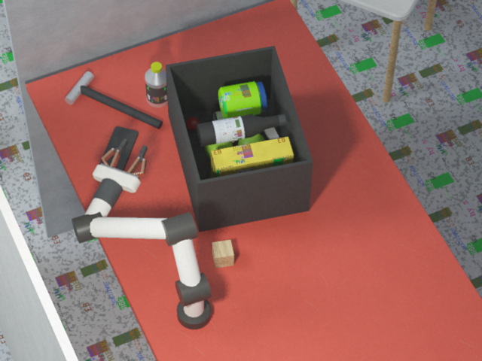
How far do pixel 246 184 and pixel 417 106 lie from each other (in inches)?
62.56

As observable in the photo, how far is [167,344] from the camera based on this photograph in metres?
3.628

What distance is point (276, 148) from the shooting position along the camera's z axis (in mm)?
3781

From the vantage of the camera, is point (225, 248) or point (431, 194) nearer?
point (225, 248)

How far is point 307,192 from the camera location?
149.22 inches

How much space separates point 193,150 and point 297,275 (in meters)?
0.485

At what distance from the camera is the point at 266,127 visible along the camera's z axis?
3.803m

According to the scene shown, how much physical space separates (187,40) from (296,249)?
777 mm

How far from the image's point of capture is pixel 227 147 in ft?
12.635

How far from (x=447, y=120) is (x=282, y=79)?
1.403 meters

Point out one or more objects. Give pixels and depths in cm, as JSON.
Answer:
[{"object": "cube", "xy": [223, 253], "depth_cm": 372.7}, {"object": "jar", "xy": [242, 99], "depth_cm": 388.1}]

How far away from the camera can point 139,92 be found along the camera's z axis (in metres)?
4.095

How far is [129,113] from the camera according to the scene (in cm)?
402.8

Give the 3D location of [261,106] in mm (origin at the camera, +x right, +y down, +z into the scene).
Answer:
(56, -199, 3902)

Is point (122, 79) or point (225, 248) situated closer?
point (225, 248)

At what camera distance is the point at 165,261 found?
377.0 centimetres

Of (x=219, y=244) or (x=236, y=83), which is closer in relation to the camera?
(x=219, y=244)

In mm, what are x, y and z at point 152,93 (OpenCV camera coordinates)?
(-245, -241, 4018)
